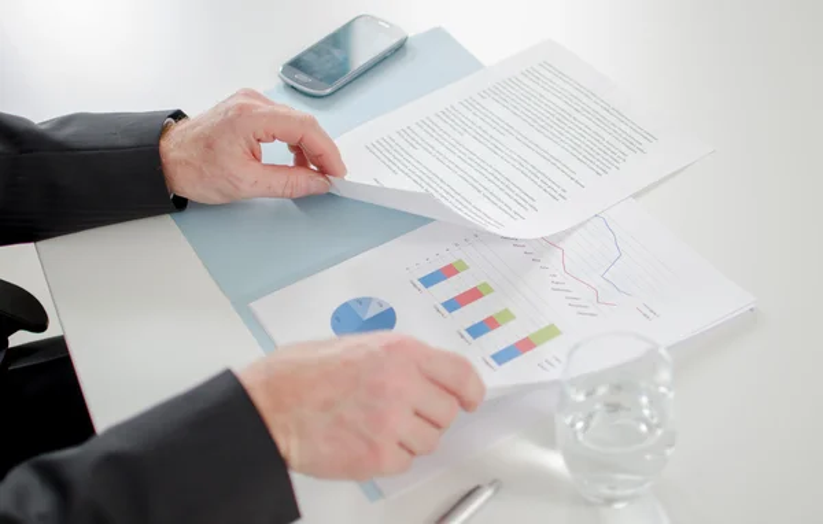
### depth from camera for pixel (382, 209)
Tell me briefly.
The distance from the camera to pixel (382, 209) is 1.115m.

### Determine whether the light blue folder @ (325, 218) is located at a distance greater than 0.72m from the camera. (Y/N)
Y

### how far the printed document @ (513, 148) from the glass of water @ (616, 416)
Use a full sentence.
The actual distance between the printed document @ (513, 148) and the glass of water @ (616, 416) is close to 0.289m.

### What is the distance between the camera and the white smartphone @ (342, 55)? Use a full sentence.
The camera sees the white smartphone @ (342, 55) at a depth of 1.255m.

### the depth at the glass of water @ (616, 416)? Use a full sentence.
From the viewpoint of this photo, the glass of water @ (616, 416) is 0.932m away.

